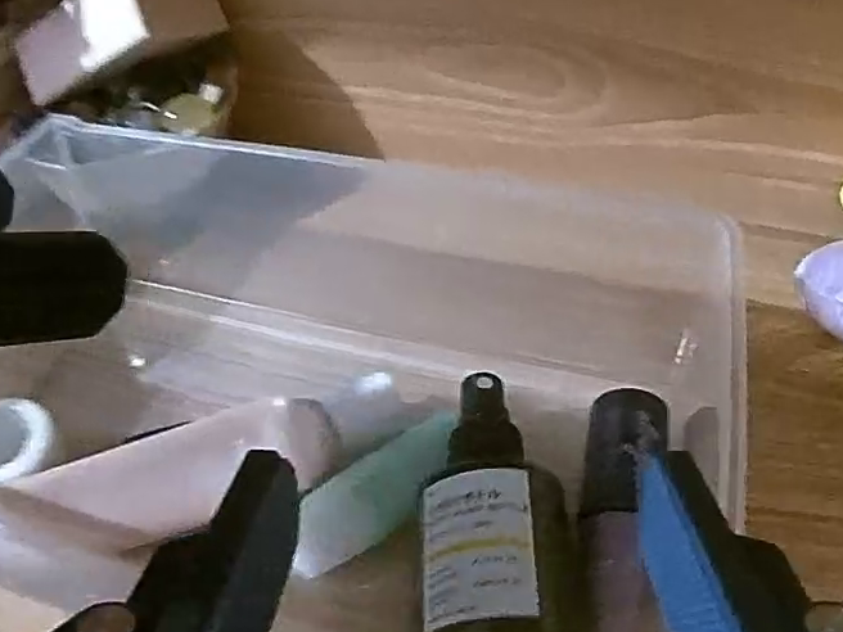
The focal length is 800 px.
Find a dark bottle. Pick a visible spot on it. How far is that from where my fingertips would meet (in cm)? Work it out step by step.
Where the fingertips would meet: at (469, 495), depth: about 12.9 cm
Dark bottle: at (501, 556), depth: about 18.0 cm
Ahead = object depth - fingertip depth = 18.0 - 12.9 = 5.1 cm
Right of the fingertips: about 0.8 cm
Down from the fingertips: about 3.0 cm
Straight-line distance = sqrt(ahead^2 + right^2 + down^2) = sqrt(5.1^2 + 0.8^2 + 3.0^2) = 6.0 cm
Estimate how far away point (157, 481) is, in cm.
22.0
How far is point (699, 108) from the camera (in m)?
0.331
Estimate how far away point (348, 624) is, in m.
0.207
